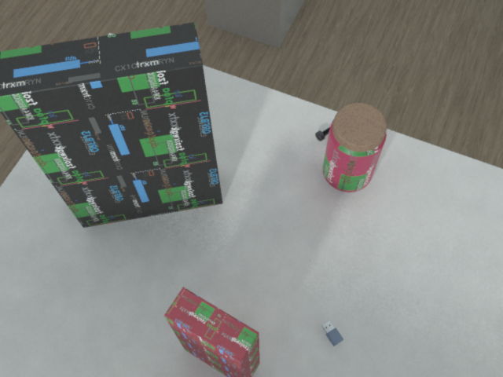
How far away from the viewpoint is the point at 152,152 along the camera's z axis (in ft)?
2.202

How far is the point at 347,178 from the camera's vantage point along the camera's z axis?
79.0 centimetres

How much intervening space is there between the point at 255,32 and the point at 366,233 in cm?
133.7

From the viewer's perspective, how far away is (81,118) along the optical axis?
1.930ft

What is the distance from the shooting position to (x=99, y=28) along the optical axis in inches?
81.36

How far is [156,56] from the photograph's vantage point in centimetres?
55.5

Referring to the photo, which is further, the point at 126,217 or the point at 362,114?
the point at 126,217

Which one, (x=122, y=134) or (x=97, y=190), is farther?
(x=97, y=190)

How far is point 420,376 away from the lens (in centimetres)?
71.6

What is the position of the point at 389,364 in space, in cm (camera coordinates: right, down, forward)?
(17.4, 22.2, 72.3)

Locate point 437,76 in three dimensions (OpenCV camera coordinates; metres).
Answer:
(0.629, -0.379, 1.944)

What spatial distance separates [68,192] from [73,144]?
0.356 feet

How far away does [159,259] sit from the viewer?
0.792m

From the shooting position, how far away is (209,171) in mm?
736

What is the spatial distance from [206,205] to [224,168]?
2.66 inches

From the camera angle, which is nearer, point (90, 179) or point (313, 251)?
point (90, 179)

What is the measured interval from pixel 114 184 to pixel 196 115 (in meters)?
0.168
